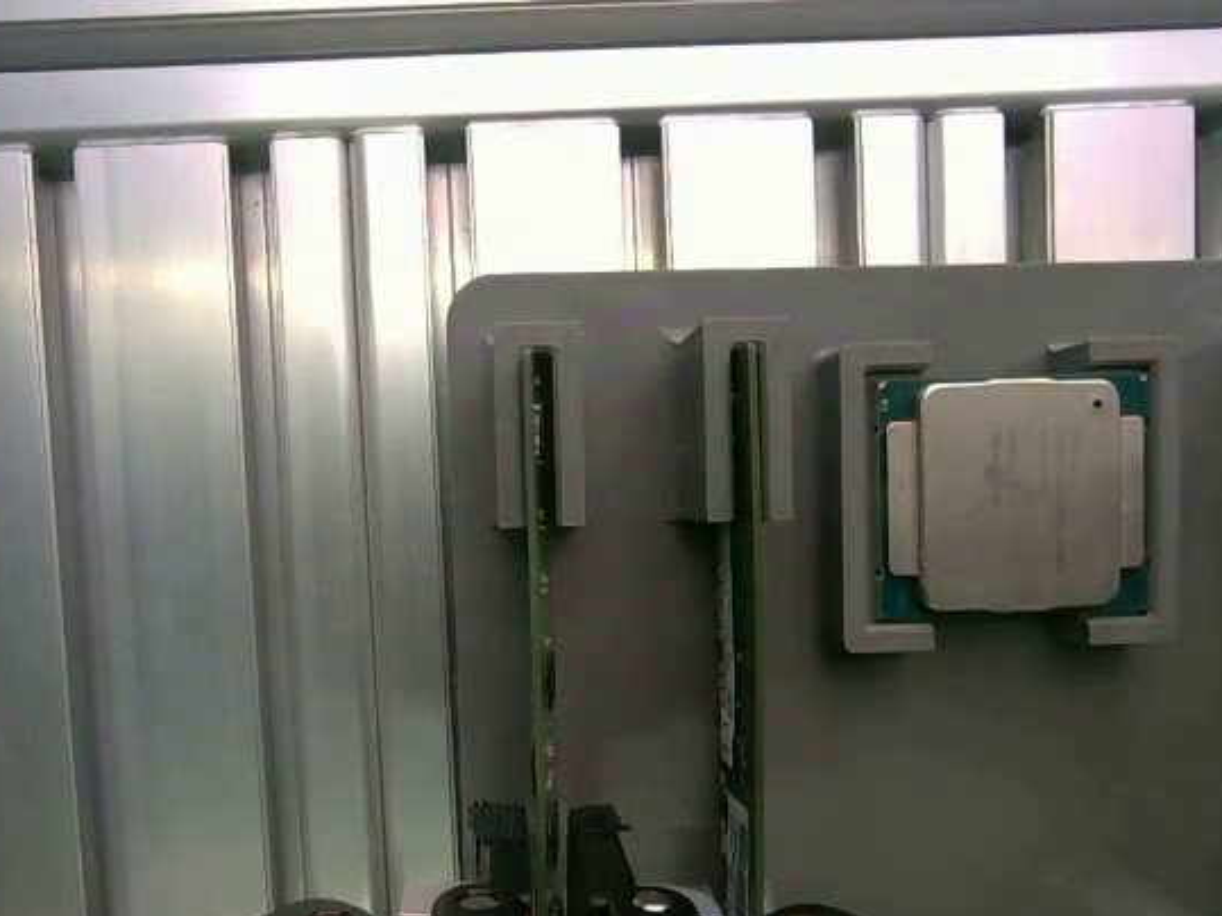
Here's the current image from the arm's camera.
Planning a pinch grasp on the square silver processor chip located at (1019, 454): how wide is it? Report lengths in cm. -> 3.8cm
